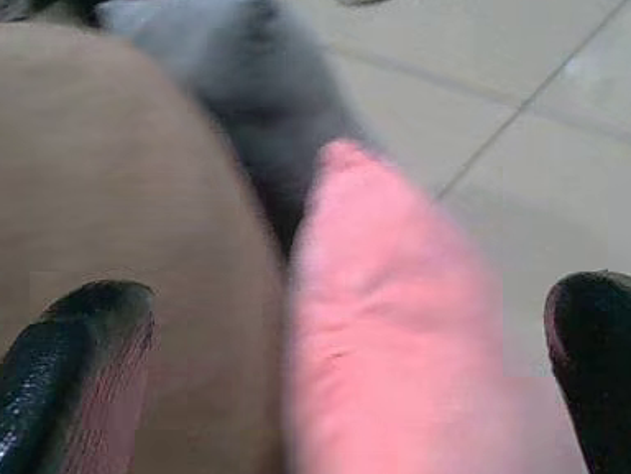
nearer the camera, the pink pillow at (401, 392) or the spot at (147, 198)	The pink pillow at (401, 392).
